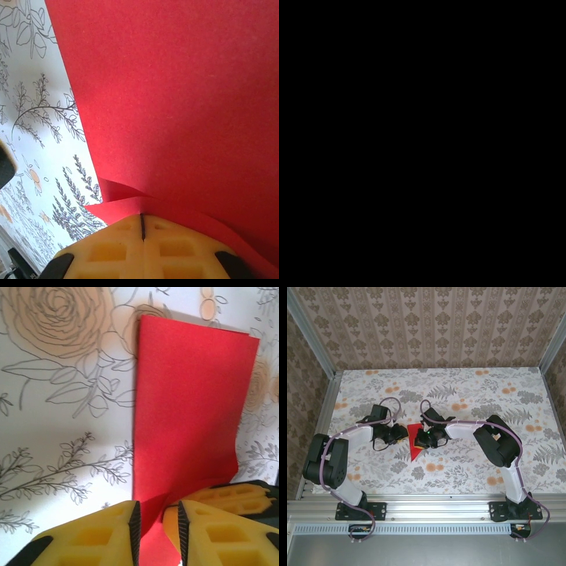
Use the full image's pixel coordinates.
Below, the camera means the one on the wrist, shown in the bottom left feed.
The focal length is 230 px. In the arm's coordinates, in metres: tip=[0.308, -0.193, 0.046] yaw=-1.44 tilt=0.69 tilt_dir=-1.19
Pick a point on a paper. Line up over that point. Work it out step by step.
Paper: pixel (191, 403)
Where the gripper would land: (119, 479)
Gap right in the image ≈ 0.047 m
Gap up in the image ≈ 0.034 m
Image right, in the arm's axes = (cos(yaw), sin(yaw)) = (cos(-1.44), sin(-1.44)) = (0.130, -0.991)
Image up, in the arm's axes = (-sin(yaw), cos(yaw)) = (0.991, 0.130)
Move = gap right × image right + gap up × image up = 0.047 × (0.130, -0.991) + 0.034 × (0.991, 0.130) = (0.040, -0.042) m
Goal = tip + move = (0.308, -0.193) + (0.040, -0.042) = (0.348, -0.235) m
Length of the move = √(0.040² + (-0.042)²) = 0.058 m
Already lined up (within 0.02 m)? 0.058 ≥ 0.02, so no
